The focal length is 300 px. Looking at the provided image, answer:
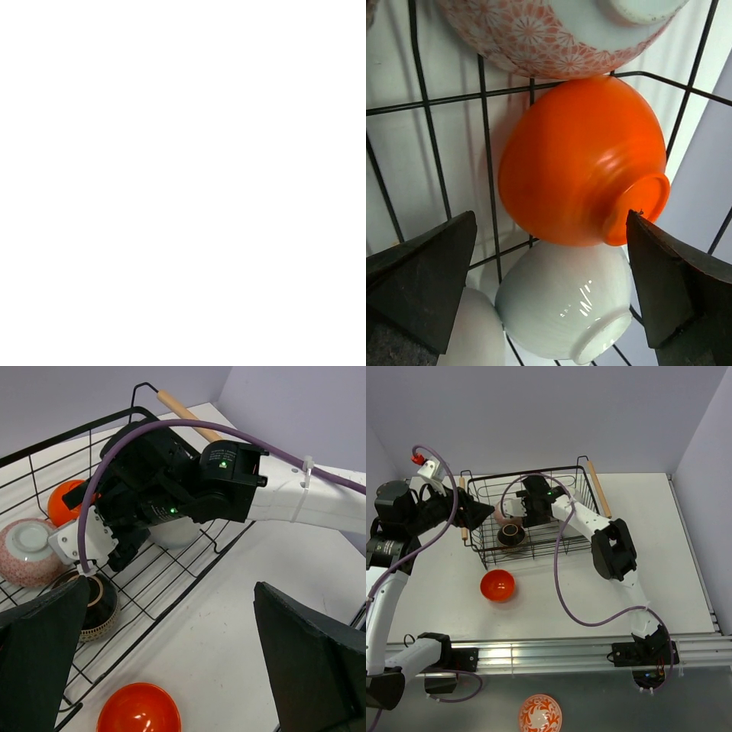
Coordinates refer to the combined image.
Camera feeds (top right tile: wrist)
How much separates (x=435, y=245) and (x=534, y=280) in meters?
0.114

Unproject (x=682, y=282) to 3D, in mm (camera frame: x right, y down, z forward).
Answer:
(35, 26, 77)

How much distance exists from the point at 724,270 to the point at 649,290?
3.6cm

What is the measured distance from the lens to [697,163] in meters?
0.323

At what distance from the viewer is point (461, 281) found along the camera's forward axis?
13.1 cm

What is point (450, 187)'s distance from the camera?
0.593ft

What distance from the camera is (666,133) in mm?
285

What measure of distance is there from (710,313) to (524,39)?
9.6cm

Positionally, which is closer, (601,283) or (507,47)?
(507,47)

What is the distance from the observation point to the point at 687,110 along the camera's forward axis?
0.287 metres

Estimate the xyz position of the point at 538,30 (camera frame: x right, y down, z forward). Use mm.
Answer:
(-4, -50, 97)

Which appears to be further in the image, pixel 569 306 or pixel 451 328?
pixel 569 306

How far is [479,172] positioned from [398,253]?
0.097m

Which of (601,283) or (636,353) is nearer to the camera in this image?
(601,283)

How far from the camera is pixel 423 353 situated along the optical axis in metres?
0.096

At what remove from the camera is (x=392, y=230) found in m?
0.175

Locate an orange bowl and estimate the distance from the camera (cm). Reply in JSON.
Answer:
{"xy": [577, 164], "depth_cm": 14.3}

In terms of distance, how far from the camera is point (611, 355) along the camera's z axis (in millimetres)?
509
